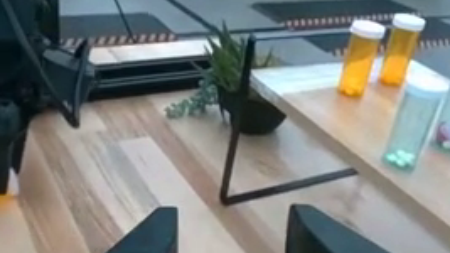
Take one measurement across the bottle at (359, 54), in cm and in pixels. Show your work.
True size ≈ 6.1 cm
Endpoints: (347, 93), (370, 22)
Size in the image = √((370 − 347)² + (93 − 22)²) = 75 px
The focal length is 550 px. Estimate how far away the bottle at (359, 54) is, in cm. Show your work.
Distance = focal length × true size / size in the image = 550 × 6.1 / 75 = 44.7 cm
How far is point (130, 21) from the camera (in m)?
3.452
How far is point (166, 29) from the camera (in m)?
3.373
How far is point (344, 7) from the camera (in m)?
4.235
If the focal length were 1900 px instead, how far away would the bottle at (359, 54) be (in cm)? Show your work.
Distance = focal length × true size / size in the image = 1900 × 6.1 / 75 = 154.5 cm
